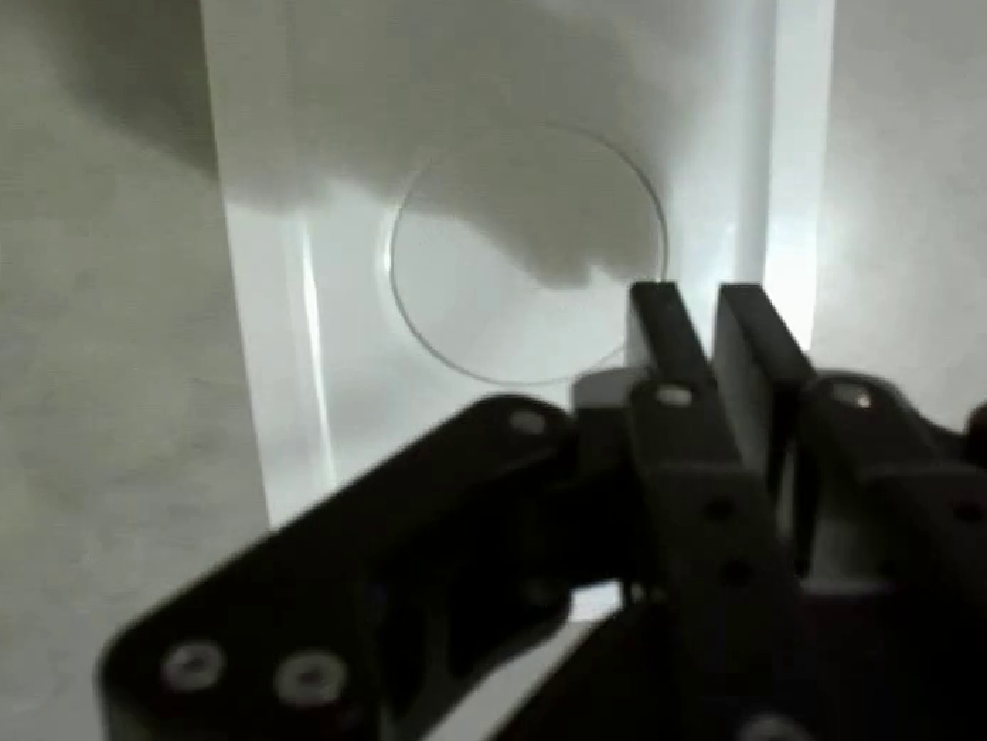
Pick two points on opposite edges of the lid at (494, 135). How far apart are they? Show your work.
True span ~ 10.8 cm
Endpoints: (218, 166), (827, 98)
Span in the image = sqrt((827 - 218)**2 + (166 - 98)**2) = 613 px
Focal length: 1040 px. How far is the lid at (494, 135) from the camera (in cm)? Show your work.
Depth = focal length * true span / span in the image = 1040 * 10.8 / 613 = 18.3 cm
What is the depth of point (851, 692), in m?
0.082
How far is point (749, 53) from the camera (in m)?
0.180
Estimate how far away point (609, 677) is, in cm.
8.6
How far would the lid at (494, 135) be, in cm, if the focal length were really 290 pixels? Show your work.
Depth = focal length * true span / span in the image = 290 * 10.8 / 613 = 5.1 cm
